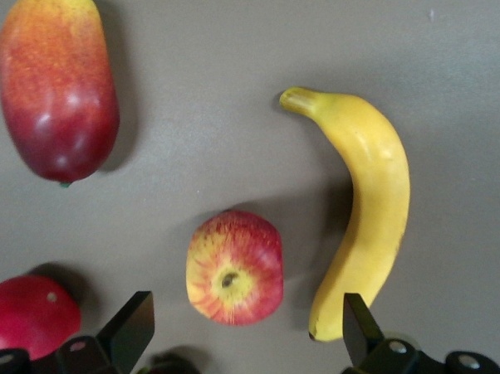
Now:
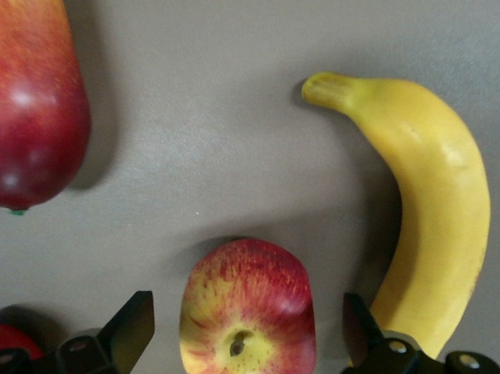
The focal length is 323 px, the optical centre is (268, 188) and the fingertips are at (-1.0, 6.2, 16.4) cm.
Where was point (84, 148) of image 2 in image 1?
[114, 138]
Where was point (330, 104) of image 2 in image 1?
[300, 111]
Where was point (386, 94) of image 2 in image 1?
[339, 105]
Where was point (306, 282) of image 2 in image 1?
[277, 239]
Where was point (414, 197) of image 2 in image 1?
[357, 180]
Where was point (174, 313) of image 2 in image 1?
[177, 270]
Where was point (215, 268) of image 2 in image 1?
[212, 227]
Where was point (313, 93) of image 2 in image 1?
[287, 102]
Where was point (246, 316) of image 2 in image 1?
[234, 259]
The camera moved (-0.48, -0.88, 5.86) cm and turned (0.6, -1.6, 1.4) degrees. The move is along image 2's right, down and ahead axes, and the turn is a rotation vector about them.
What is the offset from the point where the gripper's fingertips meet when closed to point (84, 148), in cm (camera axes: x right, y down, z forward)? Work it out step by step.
In image 1: (114, 138)
Lens distortion: small
With the camera's turn undone = (114, 138) rotated by (-0.6, 1.6, -1.4) degrees = (124, 146)
Shift in x = 124 - 84 = 40 px
Pixels from centre = 124 - 268 = -144 px
Depth = (focal length · move right - pixels from centre · move ahead) / shift = (323 · (-0.48) - (-144) · 5.86) / 40 = (-155.04 - (-843.84)) / 40 = 688.8 / 40 = 17.2 cm
Right of the camera = (x - centre x) · depth / focal length = (84 - 268) · 17.2 / 323 = -9.8 cm
Down from the camera = (y - centre y) · depth / focal length = (148 - 188) · 17.2 / 323 = -2.1 cm
Offset = (right, down, depth) - fingertips = (-9.8, -2.1, 17.2) - (-1.0, 6.2, 16.4) = (-8.8, -8.3, 0.8) cm
Would closing now pinch that exact spot? no
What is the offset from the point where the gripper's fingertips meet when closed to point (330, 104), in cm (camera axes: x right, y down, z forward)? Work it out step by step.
In image 1: (300, 111)
Lens distortion: small
With the camera's turn undone = (300, 111) rotated by (-0.6, 1.6, -1.4) degrees = (307, 113)
Shift in x = 307 - 330 = -23 px
Pixels from centre = 307 - 268 = 39 px
Depth = (focal length · move right - pixels from centre · move ahead) / shift = (323 · (-0.48) - 39 · 5.86) / (-23) = (-155.04 - 228.54) / (-23) = -383.58 / (-23) = 16.7 cm
Right of the camera = (x - centre x) · depth / focal length = (330 - 268) · 16.7 / 323 = 3.2 cm
Down from the camera = (y - centre y) · depth / focal length = (104 - 188) · 16.7 / 323 = -4.3 cm
Offset = (right, down, depth) - fingertips = (3.2, -4.3, 16.7) - (-1.0, 6.2, 16.4) = (4.2, -10.5, 0.3) cm
Would closing now pinch that exact spot? no
